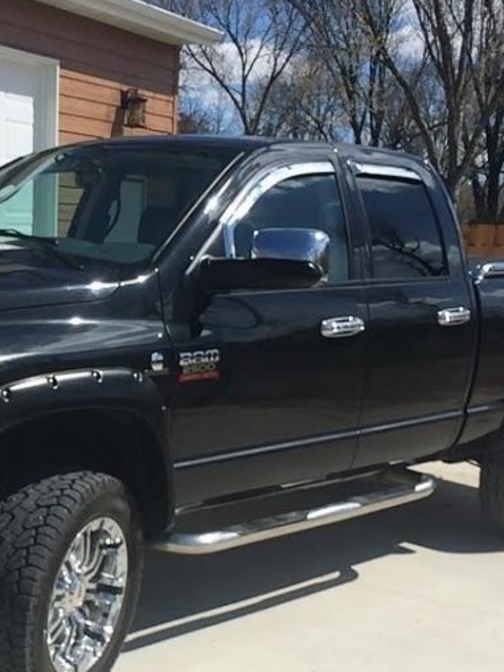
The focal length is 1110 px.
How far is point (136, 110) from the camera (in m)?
11.180
